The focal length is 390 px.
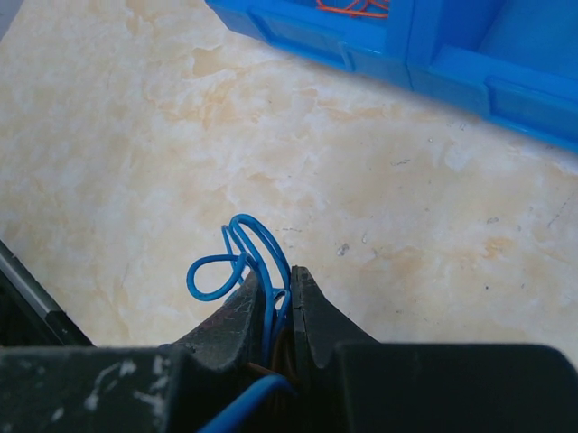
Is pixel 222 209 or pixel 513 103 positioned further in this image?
pixel 222 209

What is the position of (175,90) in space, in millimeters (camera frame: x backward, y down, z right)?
(-334, -107, -97)

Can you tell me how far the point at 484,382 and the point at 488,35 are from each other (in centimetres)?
25.4

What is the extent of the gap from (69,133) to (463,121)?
35.4 cm

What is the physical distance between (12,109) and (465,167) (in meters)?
0.469

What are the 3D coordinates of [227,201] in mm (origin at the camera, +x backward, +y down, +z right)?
(-286, -11, -45)

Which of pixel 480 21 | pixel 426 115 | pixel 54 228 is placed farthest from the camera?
pixel 54 228

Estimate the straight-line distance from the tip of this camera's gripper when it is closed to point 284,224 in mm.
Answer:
115

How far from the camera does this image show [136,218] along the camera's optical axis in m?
0.320

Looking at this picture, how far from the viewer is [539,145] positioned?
0.209 meters

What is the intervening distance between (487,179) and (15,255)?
409mm

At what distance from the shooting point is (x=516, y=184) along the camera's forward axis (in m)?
0.209

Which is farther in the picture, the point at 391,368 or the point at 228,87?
the point at 228,87

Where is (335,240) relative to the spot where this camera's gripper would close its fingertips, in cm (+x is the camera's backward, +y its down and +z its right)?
(-9.6, -0.6, 3.1)

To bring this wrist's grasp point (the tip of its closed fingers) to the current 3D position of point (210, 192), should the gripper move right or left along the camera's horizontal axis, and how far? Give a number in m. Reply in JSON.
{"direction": "left", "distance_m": 0.057}

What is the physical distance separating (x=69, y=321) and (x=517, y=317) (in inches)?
13.01

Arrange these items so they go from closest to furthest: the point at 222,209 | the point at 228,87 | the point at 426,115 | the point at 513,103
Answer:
the point at 513,103 < the point at 426,115 < the point at 222,209 < the point at 228,87

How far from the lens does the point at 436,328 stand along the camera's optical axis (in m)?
0.210

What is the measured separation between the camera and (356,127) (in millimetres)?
257

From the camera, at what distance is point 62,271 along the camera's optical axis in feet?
1.124

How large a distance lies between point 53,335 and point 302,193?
0.244 meters

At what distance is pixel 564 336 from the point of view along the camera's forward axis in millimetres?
185

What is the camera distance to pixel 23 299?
348 mm

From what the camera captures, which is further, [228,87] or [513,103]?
[228,87]

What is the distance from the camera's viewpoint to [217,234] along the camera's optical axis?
284 millimetres

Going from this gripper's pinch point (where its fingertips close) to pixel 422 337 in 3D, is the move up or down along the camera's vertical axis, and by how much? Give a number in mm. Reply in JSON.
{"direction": "down", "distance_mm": 45}

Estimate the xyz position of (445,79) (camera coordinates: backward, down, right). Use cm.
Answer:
(-18.7, -6.6, 7.6)
